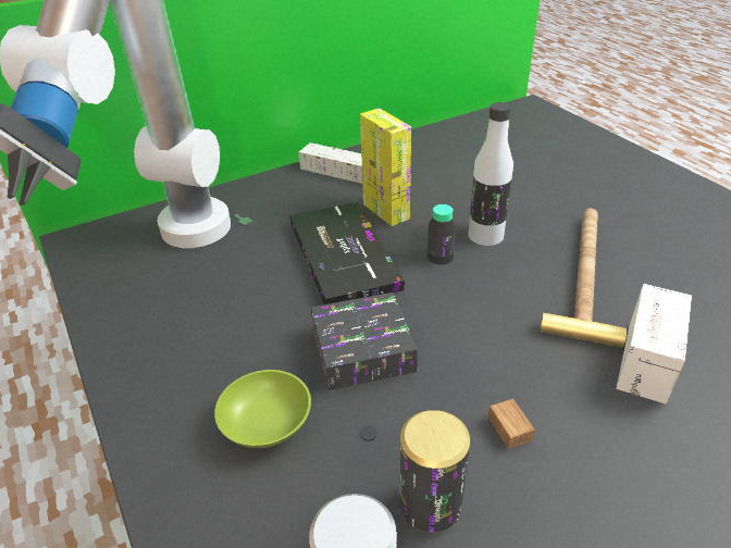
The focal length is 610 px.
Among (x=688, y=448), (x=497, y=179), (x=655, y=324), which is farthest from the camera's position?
(x=497, y=179)

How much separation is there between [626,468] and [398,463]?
255 millimetres

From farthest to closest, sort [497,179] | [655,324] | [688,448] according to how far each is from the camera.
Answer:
[497,179]
[655,324]
[688,448]

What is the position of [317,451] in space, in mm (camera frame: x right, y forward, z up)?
(-56, 711, -206)

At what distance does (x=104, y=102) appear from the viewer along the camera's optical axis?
1.044 meters

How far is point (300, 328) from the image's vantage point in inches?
34.33

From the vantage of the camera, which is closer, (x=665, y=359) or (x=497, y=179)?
(x=665, y=359)

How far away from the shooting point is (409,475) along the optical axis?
0.581m

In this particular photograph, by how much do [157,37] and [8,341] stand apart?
4.544ft

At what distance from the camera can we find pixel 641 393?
752mm

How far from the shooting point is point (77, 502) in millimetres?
1432

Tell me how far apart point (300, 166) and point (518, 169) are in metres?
0.434

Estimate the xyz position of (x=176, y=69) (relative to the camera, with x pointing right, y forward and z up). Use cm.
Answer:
(-27.0, 88.4, 29.3)

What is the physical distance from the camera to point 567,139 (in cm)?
130.3

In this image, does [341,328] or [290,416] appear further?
[341,328]

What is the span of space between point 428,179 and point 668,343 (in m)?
0.589

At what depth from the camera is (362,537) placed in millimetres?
513

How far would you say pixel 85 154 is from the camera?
107.4 centimetres

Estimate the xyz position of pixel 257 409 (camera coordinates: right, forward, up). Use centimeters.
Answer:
(-13.3, 75.7, -16.7)

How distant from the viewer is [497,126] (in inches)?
35.32

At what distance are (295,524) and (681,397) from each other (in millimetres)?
493

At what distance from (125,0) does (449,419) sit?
662 mm
